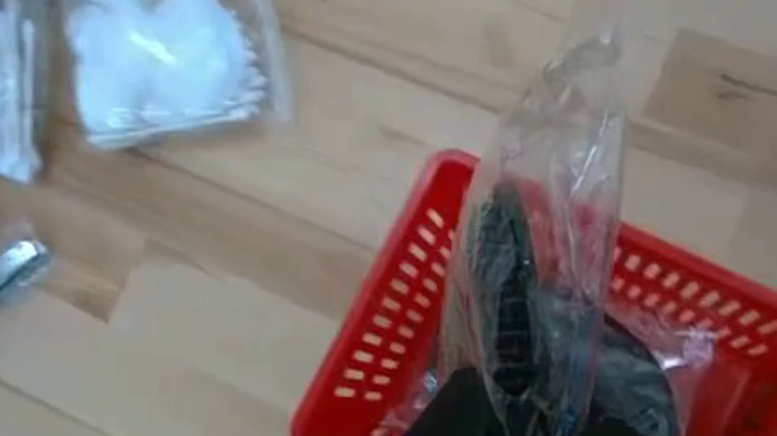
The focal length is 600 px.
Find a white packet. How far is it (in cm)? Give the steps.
Pixel: (174, 37)
Endpoints: (72, 55), (279, 24)
Size in the image = √((279 − 72)² + (55 − 24)²) = 209 px
Physical size ≈ 9.1 cm
Depth = focal length × physical size ÷ size in the image = 600 × 9.1 ÷ 209 = 26.1 cm
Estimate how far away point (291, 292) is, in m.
0.264
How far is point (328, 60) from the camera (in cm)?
27.9
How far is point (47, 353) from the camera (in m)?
0.275
